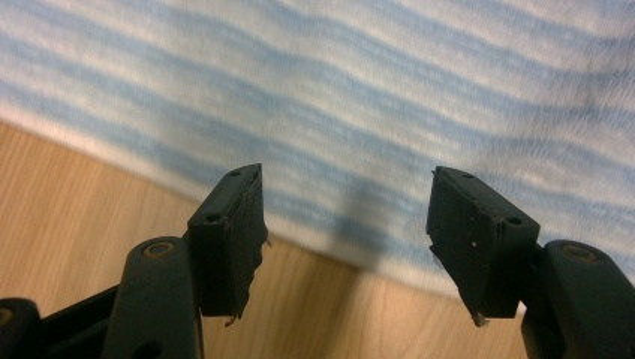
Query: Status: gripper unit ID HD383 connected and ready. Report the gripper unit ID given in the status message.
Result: The gripper unit ID is HD383.
Query: Please compute the straight-line distance between pixel column 511, row 249 and pixel column 159, row 78. Give it in centimetres. Round it. Answer in JSON.
Result: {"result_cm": 15}
Query: How far is pixel column 56, row 72 to pixel column 126, row 74 (centimetres)? Round it. Answer in JSON.
Result: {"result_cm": 3}
Query: Of pixel column 192, row 145 and pixel column 511, row 249, which one is farther from the camera? Answer in JSON.
Result: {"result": "pixel column 192, row 145"}
Query: What distance is there between pixel column 340, row 141 and the towel at pixel column 337, row 90 (centimetres)? Round it. Answer in JSON.
Result: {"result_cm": 2}
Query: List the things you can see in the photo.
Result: A blue and white striped cloth, a wooden surface and two black gripper fingers are in view.
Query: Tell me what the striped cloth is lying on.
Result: A wooden surface
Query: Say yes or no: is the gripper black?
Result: Yes, the gripper is black.
